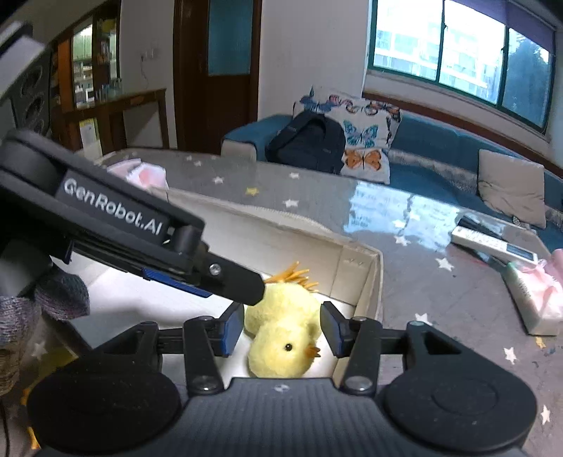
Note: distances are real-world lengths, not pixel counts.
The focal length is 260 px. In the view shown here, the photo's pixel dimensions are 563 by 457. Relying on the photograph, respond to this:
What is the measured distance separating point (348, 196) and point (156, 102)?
2427 millimetres

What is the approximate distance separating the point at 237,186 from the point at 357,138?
1.18 metres

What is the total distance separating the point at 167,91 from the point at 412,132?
214.0 cm

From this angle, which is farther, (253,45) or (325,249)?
(253,45)

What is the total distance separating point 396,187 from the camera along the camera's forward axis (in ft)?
4.19

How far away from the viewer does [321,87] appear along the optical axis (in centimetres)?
151.9

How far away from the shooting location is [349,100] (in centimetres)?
143.8

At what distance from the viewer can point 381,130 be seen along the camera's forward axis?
1.37 metres

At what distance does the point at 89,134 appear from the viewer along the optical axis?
3.01m

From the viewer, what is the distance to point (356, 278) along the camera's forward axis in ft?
0.76

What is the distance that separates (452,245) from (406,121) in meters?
1.46

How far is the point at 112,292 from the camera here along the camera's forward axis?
0.778 feet

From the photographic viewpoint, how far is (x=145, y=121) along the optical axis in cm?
222.9

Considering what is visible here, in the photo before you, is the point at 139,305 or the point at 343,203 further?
the point at 343,203

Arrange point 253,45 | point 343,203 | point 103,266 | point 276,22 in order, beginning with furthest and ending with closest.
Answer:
point 253,45 → point 276,22 → point 343,203 → point 103,266

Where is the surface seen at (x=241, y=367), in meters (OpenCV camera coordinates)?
(-0.032, 0.098, 0.190)

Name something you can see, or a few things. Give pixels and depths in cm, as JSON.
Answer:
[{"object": "chick", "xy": [281, 338], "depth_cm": 16.7}]

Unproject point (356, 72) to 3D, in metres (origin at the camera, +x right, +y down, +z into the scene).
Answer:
(0.547, -1.231, 1.537)
